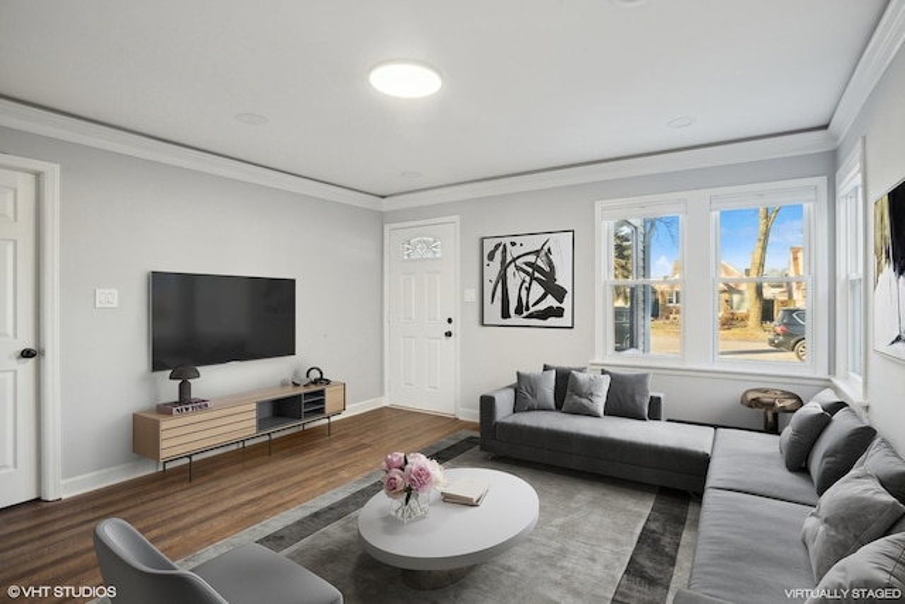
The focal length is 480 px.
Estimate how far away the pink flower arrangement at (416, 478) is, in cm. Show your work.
Edge pixels: (382, 477), (443, 477)
True size ≈ 27.7 cm
Apparent size = 443 - 382 = 61 px
Depth = focal length * true size / apparent size = 480 * 27.7 / 61 = 218.0 cm
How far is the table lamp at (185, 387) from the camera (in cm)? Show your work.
Edge pixels: (185, 365), (185, 405)
True size ≈ 31.3 cm
Apparent size = 405 - 365 = 40 px
Depth = focal length * true size / apparent size = 480 * 31.3 / 40 = 375.6 cm
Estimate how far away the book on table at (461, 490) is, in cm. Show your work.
Edge pixels: (441, 487), (486, 494)
True size ≈ 23.2 cm
Apparent size = sqrt((486 - 441)^2 + (494 - 487)^2) = 46 px
Depth = focal length * true size / apparent size = 480 * 23.2 / 46 = 242.1 cm
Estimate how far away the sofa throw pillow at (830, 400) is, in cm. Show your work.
Edge pixels: (817, 392), (837, 412)
True size ≈ 16.5 cm
Apparent size = sqrt((837 - 817)^2 + (412 - 392)^2) = 28 px
Depth = focal length * true size / apparent size = 480 * 16.5 / 28 = 282.9 cm
